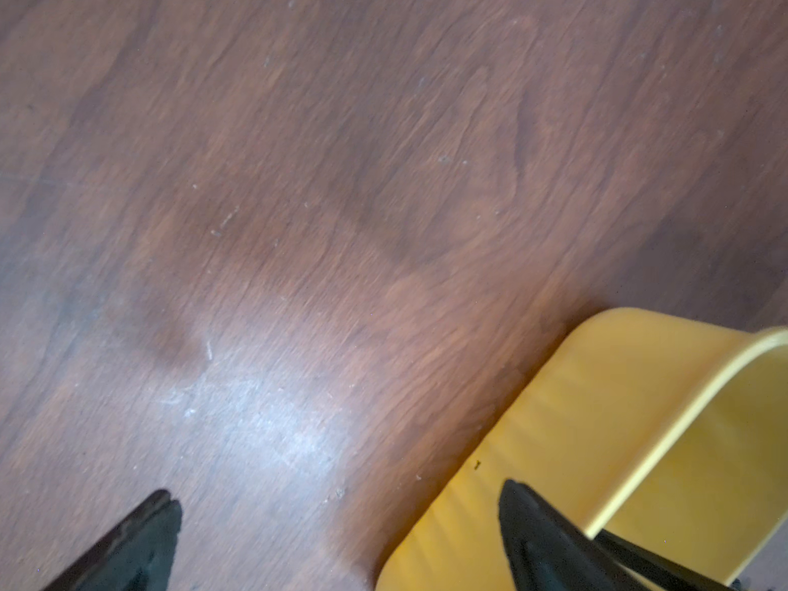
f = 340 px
What depth does the camera see the yellow tray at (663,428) at? Roughly is fine. -> It's roughly 13 centimeters from the lens.
For alignment with the yellow tray, is a rightward move of the end effector required? Return a boolean. -> true
